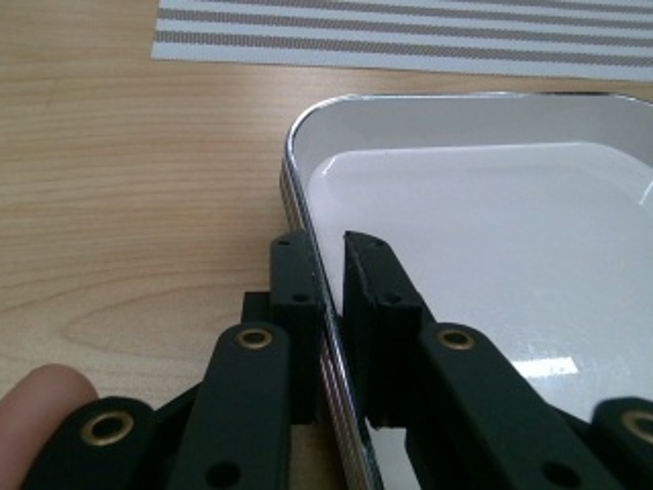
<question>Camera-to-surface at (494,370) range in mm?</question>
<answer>Relative to the camera, the surface at (494,370) sits at a depth of 64 millimetres.</answer>
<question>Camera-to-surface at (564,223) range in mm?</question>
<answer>Relative to the camera, the surface at (564,223) sits at a depth of 170 millimetres.</answer>
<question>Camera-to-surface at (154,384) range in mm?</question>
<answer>Relative to the camera, the surface at (154,384) sits at a depth of 109 millimetres.</answer>
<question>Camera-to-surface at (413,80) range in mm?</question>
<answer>Relative to the camera, the surface at (413,80) sits at a depth of 219 millimetres.</answer>
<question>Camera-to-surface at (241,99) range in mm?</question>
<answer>Relative to the camera, the surface at (241,99) sits at a depth of 188 millimetres.</answer>
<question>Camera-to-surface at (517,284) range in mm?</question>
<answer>Relative to the camera, the surface at (517,284) sits at a depth of 141 millimetres.</answer>
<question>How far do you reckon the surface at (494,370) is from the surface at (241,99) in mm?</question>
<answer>Taking depth into account, the surface at (494,370) and the surface at (241,99) are 159 millimetres apart.</answer>
